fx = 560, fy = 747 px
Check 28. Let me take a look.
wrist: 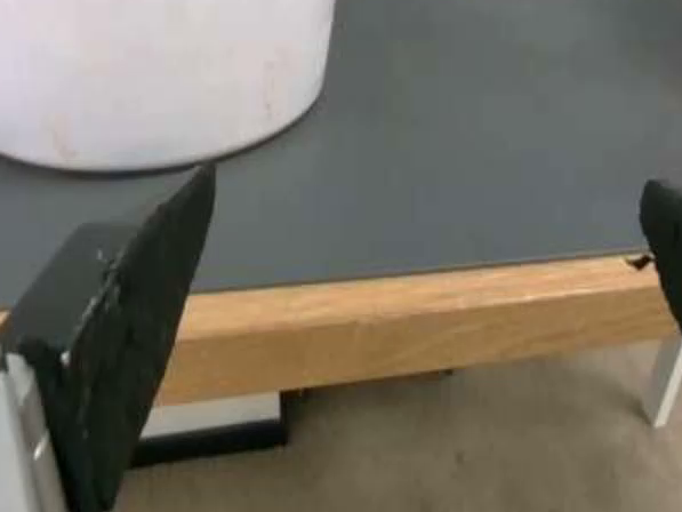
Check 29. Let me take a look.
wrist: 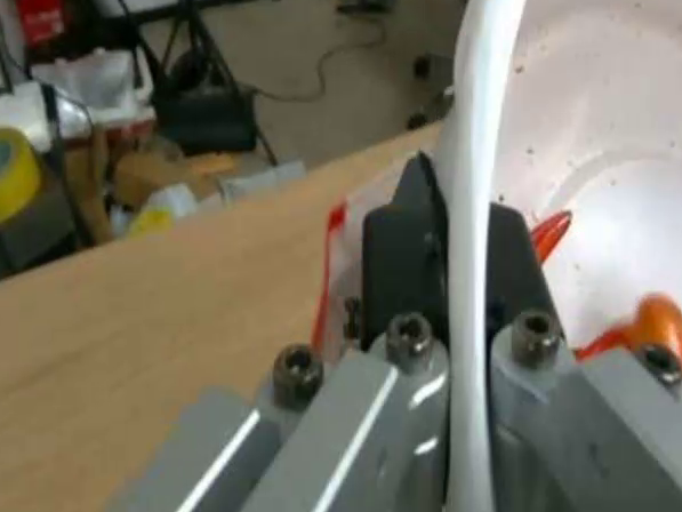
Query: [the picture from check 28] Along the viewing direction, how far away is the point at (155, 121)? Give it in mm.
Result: I'd say 250mm.
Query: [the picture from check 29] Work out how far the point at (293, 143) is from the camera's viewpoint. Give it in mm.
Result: That's 2172mm.
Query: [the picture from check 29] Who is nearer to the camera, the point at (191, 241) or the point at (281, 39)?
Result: That would be the point at (191, 241).
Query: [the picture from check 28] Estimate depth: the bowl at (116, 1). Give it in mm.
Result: Estimated at 217mm.
